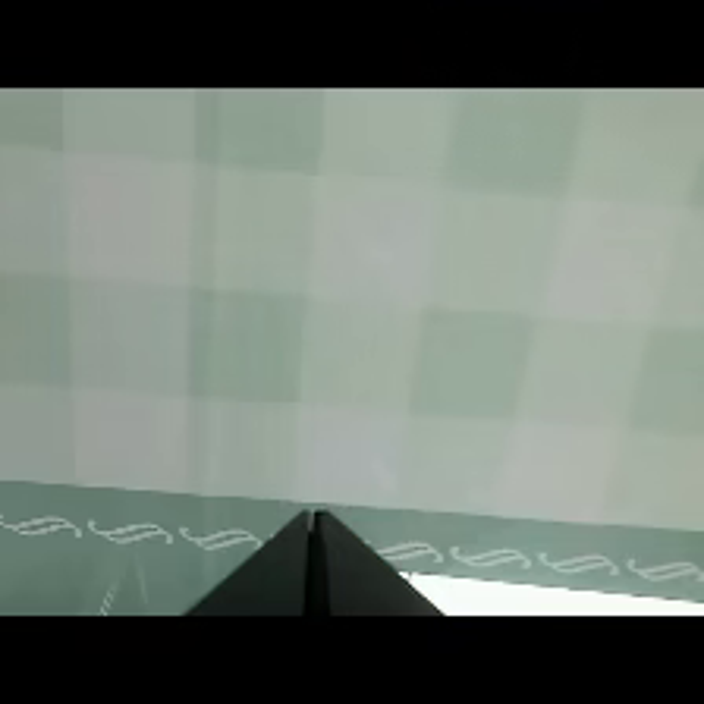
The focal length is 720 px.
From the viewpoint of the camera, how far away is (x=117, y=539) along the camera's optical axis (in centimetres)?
29.9

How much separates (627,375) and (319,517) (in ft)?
0.495

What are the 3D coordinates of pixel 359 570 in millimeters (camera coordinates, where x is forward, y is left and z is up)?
(152, -11, -38)

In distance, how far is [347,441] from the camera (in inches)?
11.12

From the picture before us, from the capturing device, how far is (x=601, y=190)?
246mm

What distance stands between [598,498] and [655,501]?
24mm

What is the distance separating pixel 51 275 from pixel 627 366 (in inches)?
8.44

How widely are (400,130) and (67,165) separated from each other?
111 mm

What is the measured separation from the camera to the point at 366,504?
29.6 centimetres

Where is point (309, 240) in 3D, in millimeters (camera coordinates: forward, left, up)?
(250, -1, 52)

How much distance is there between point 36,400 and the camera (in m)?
0.270

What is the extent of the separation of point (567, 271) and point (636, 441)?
0.081 m

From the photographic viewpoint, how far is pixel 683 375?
0.278 metres

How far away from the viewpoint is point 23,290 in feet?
0.826

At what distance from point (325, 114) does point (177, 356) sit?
99 mm

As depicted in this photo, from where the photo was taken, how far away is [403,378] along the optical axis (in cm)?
27.2

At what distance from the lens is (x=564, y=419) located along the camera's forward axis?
0.927 ft

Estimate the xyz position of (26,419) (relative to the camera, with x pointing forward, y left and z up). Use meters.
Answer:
(0.274, 0.106, -0.011)
